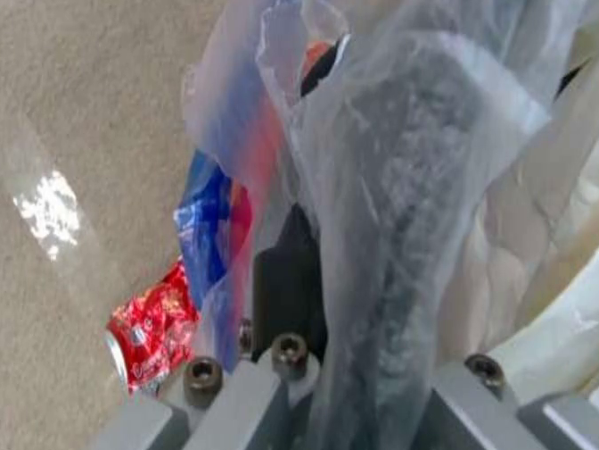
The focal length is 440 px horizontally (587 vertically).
The real-world distance between the point at x=54, y=292 and the red soda can at pixel x=150, y=334 is approximately 89 mm.
The depth of the point at x=102, y=146 is 372 mm.
The segment joining the point at x=49, y=188 and the point at x=102, y=146 has a length of 51 mm.
The camera sees the red soda can at pixel x=150, y=334 at a depth of 352 mm.
Straight-line distance, the point at x=100, y=402 to the point at x=86, y=49: 232 mm.
